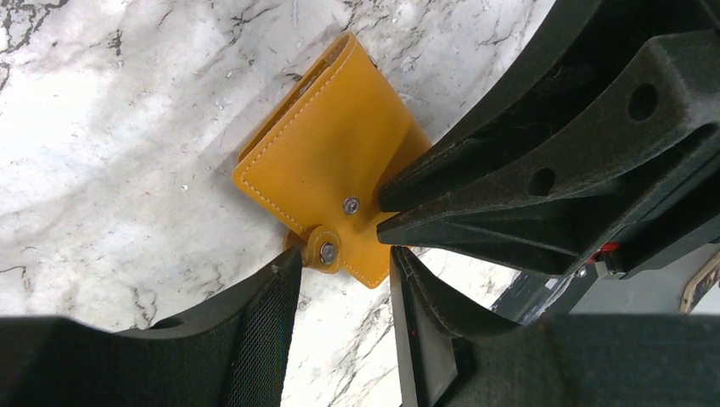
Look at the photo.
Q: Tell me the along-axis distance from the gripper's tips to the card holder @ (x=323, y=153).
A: 34mm
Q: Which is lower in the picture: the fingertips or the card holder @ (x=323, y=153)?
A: the fingertips
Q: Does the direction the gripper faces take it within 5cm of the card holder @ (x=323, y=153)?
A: yes
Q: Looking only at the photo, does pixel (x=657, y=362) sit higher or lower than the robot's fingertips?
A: lower
